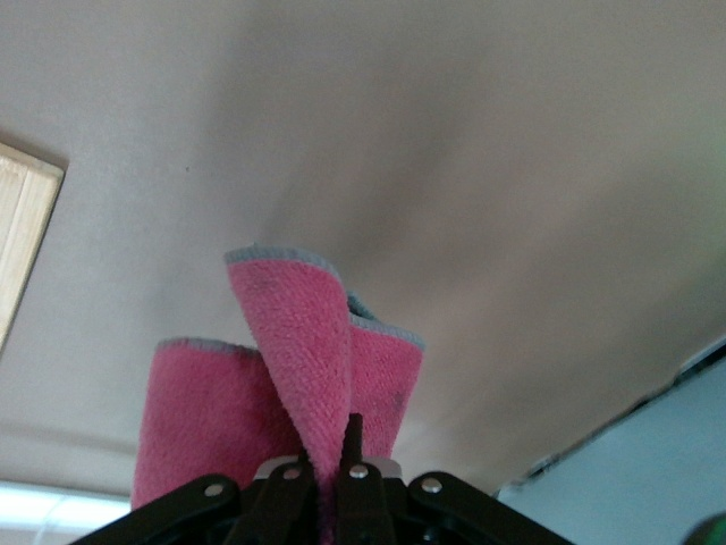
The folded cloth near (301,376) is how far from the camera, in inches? 5 inches
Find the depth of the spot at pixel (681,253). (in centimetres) 51 centimetres
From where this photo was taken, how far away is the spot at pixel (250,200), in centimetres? 38 centimetres
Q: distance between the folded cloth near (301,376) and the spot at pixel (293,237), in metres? 0.28 metres
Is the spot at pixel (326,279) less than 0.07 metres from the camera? no
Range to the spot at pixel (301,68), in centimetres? 32 centimetres
